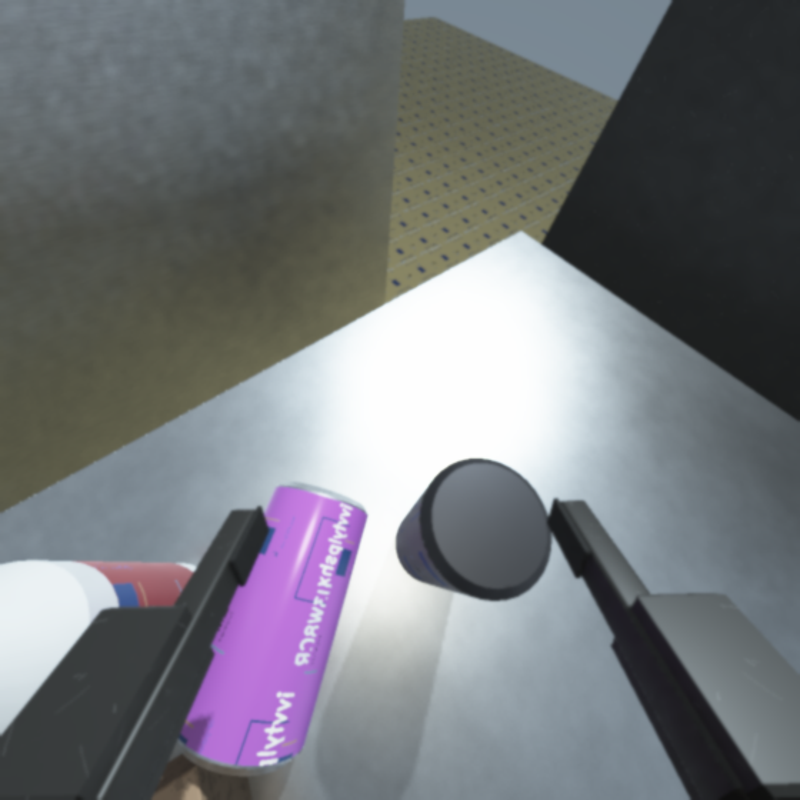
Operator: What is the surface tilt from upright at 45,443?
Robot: 0 deg
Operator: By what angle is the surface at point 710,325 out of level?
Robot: 90 deg
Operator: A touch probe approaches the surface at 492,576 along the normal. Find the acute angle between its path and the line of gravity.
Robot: 0 deg
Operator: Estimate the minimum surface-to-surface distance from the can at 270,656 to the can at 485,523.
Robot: 2.2 centimetres
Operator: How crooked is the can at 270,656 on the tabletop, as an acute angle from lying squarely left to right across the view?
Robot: 76 deg
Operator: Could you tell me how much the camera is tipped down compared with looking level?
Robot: 61 deg
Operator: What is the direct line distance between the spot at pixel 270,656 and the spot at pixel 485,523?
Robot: 12.3 centimetres
